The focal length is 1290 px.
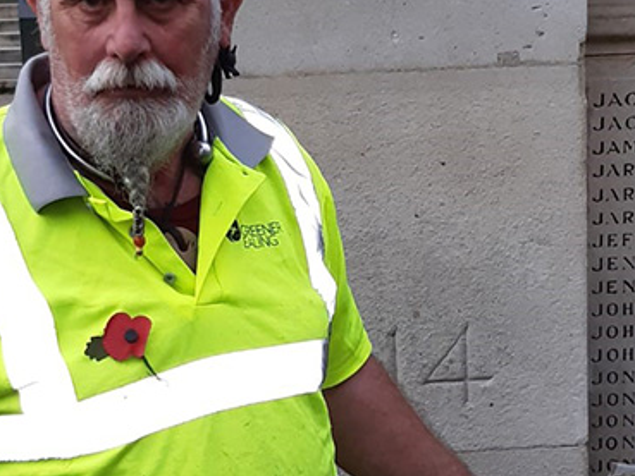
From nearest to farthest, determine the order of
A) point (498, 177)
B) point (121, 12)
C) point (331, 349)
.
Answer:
point (121, 12) < point (331, 349) < point (498, 177)

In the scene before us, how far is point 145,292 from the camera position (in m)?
1.74

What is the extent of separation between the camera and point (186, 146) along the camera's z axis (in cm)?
194

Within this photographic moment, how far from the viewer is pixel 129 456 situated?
5.57 feet

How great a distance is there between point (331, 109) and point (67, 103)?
5.10ft

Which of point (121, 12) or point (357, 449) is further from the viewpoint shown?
point (357, 449)

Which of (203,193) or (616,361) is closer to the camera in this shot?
(203,193)

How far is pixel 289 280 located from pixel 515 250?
154 cm

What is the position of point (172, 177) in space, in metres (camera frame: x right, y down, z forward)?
(-0.21, -0.09, 1.90)

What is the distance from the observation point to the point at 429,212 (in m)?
3.34

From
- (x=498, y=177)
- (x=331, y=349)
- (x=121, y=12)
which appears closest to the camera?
(x=121, y=12)

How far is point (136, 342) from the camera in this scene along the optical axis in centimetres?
171

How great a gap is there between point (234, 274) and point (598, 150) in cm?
206

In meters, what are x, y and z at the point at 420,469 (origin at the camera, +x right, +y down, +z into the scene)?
(0.18, 0.41, 2.26)

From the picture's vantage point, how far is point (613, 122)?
3.67 metres

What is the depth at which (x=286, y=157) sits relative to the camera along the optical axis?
2.14 meters

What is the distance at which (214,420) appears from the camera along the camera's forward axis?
5.75 feet

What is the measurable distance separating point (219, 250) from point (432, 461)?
25.9 inches

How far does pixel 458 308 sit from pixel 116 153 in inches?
70.1

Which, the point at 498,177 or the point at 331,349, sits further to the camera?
the point at 498,177

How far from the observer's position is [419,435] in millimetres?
2256

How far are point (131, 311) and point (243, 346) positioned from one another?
0.58ft

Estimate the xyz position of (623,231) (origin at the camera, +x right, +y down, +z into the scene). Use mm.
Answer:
(880, -20, 3703)
